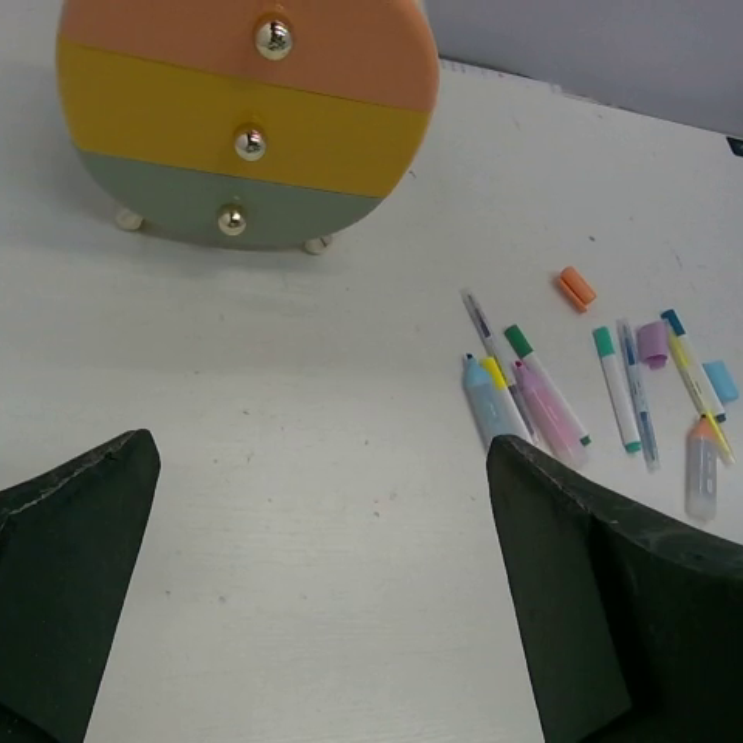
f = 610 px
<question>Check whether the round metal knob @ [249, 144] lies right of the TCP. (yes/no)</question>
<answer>no</answer>
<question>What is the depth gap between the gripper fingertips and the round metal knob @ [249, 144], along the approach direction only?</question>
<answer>The round metal knob @ [249, 144]: 26.9 centimeters.</answer>
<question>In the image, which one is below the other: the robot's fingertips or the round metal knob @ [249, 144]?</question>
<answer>In the image, the robot's fingertips are below the round metal knob @ [249, 144].</answer>
